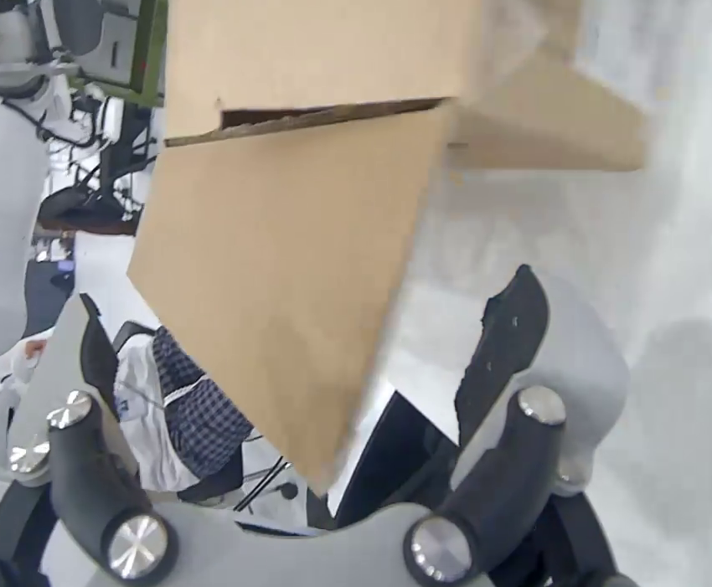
Going by depth from the camera, is pixel (651, 1) the nearer one relative to the screws @ (136, 547)? Return a boolean. -> False
Tell me whether pixel (494, 275) is closer to the camera than pixel (674, 400). Return a boolean. -> False
What's the z-distance of pixel (441, 404) from the camera? Answer in cm. -> 33.8
Let me know the depth of pixel (394, 500). Answer in cm. -> 72.3
Estimate the camera's range to pixel (224, 477). Answer in cm. -> 97.1
